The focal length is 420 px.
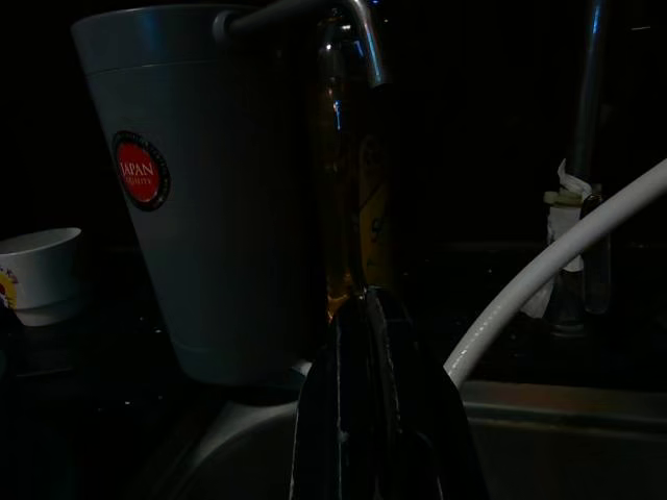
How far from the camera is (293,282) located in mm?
307

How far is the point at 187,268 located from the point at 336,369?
0.215m

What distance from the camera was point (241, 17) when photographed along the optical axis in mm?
222

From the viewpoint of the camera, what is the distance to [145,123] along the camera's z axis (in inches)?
9.20

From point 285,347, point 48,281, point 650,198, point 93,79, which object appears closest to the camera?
point 650,198

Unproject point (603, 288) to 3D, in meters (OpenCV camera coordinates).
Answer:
(0.173, 0.027, 0.269)

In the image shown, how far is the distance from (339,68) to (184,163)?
4.65 inches

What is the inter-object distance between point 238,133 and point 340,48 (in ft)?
0.300

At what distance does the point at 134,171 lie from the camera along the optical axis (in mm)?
249

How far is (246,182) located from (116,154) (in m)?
0.079

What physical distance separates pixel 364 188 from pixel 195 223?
118mm

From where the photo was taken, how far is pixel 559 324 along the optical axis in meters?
0.319

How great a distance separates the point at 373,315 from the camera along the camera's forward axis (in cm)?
9.1

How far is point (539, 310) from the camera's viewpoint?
1.002ft

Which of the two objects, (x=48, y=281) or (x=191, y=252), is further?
(x=48, y=281)

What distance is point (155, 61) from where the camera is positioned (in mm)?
220

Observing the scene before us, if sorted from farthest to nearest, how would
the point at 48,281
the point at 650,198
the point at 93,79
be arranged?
the point at 48,281 > the point at 93,79 > the point at 650,198

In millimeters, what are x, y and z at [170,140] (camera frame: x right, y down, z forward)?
(-92, -59, 236)

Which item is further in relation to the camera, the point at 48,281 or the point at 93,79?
the point at 48,281

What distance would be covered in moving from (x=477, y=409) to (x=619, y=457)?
89mm

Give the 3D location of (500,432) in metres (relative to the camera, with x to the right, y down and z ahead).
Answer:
(0.116, 0.130, 0.291)

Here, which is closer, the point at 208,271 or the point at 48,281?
the point at 208,271

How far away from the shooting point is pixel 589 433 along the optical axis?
0.922 ft
